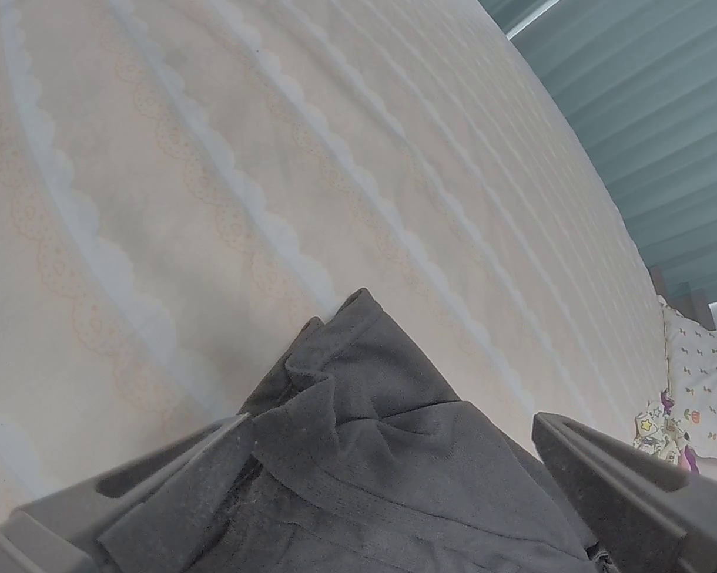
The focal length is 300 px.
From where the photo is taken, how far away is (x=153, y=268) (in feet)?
0.391

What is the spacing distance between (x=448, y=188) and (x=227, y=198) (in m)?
0.188

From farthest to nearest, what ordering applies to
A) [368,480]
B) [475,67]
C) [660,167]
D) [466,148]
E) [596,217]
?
[660,167], [596,217], [475,67], [466,148], [368,480]

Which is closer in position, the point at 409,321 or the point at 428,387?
the point at 428,387

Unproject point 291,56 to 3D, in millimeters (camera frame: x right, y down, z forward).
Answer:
(-56, -176, 197)

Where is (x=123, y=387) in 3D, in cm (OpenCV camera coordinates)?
(-9.3, 4.0, 10.1)

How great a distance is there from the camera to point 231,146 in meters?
0.154

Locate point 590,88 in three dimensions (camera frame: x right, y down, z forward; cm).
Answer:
(98.3, -85.7, 92.7)

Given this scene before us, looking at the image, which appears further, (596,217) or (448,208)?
(596,217)

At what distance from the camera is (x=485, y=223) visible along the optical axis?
0.898ft

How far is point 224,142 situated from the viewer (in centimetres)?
15.3

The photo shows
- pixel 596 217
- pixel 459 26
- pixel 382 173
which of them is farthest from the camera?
pixel 596 217

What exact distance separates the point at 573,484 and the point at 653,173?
1.672 meters

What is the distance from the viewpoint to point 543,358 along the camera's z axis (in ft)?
0.876

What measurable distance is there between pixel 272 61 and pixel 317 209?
0.125 metres

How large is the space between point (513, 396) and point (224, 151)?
27.2 centimetres

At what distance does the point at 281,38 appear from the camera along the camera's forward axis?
19.7cm

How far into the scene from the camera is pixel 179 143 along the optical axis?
13.8 cm

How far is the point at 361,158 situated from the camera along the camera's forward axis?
0.206 m

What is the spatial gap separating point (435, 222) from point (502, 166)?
0.192 m

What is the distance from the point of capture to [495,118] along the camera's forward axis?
1.271ft

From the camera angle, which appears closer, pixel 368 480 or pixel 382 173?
pixel 368 480

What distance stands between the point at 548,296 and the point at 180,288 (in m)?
0.346
